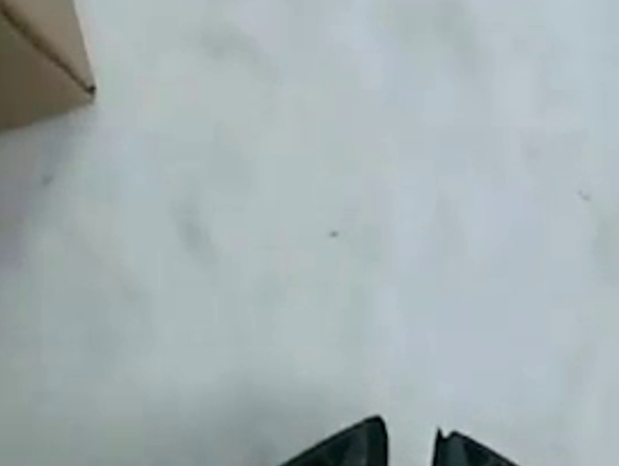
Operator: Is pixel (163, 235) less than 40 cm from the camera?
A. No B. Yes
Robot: B
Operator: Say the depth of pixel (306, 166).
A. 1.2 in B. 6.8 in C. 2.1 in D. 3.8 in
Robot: B
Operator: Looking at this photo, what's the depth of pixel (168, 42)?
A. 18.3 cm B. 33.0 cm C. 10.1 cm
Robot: A
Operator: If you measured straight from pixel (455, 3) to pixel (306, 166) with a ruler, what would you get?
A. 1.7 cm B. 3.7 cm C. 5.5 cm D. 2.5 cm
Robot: B
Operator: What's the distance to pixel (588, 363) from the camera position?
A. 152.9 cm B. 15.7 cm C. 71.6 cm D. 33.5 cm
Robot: B
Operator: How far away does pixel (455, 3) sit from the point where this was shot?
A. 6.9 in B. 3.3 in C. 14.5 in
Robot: A
